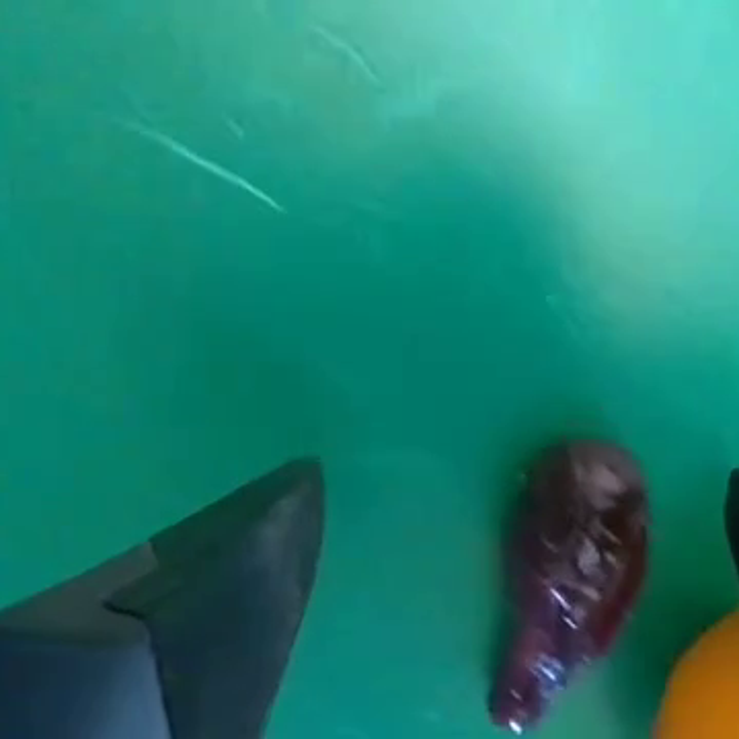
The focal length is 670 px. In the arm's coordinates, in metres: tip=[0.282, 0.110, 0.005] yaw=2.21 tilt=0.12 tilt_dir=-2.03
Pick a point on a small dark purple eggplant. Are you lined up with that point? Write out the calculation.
Small dark purple eggplant: at (571, 565)
Going straight down, the gripper lands at: (535, 486)
Error right in the image: about 0.006 m
Error up in the image: about -0.011 m
Image right, in the arm's axes = (cos(yaw), sin(yaw)) = (cos(2.21), sin(2.21)) = (-0.597, 0.803)
Image up, in the arm's axes = (-sin(yaw), cos(yaw)) = (-0.803, -0.597)
Move = error right * image right + error up * image up = 0.006 * (-0.597, 0.803) + (-0.011) * (-0.803, -0.597) = (0.005, 0.011) m
New position = tip + move = (0.282, 0.110) + (0.005, 0.011) = (0.287, 0.121) m
Distance to move = sqrt(0.005^2 + 0.011^2) = 0.012 m
Lined up (within 0.02 m)? 0.012 < 0.02, so yes
